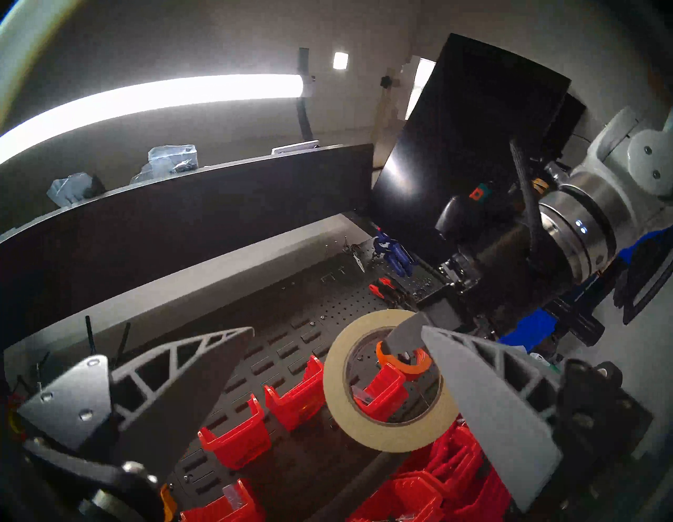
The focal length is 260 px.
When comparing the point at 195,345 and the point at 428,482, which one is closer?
the point at 195,345

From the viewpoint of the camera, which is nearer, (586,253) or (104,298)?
(586,253)

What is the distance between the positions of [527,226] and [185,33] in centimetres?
108.1

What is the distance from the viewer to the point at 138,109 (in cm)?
54.7

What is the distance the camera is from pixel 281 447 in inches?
18.72

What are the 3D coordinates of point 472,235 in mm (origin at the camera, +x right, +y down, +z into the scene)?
(114, -22, 206)

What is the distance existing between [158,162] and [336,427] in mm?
727

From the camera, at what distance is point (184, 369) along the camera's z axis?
2.74 inches

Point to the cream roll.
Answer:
(339, 400)

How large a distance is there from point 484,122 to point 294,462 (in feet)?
2.877

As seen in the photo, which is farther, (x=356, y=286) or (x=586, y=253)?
(x=356, y=286)

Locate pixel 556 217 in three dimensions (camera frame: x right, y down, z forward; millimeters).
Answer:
(161, -32, 164)

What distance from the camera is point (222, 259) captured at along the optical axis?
3.205ft

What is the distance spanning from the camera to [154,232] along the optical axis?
615 millimetres

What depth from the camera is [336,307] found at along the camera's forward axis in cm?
75.4

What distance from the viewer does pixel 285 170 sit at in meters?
0.785

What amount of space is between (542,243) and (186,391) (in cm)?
22.3

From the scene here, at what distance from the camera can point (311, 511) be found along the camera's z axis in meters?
0.396
